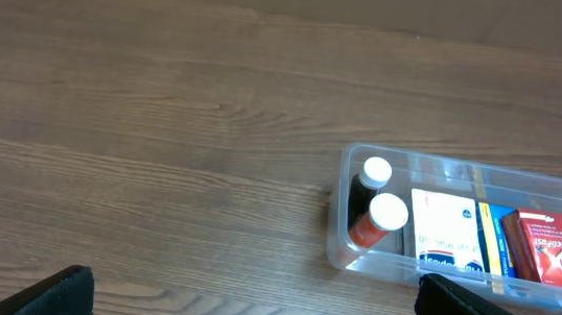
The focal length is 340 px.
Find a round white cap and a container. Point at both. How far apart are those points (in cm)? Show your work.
Round white cap: pixel (389, 211), depth ≈ 30.4 cm
Container: pixel (495, 185), depth ≈ 40.7 cm
Difference across the image ≈ 17.2 cm
Depth difference = 40.7 - 30.4 = 10.3 cm
Straight-line distance = √(difference across the image² + depth difference²) = √(17.2² + 10.3²) = 20.0 cm
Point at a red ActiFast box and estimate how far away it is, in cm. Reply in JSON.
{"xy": [543, 237], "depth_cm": 38.1}
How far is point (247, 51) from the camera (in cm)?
59.8
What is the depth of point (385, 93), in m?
0.571
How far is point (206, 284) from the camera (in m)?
0.395
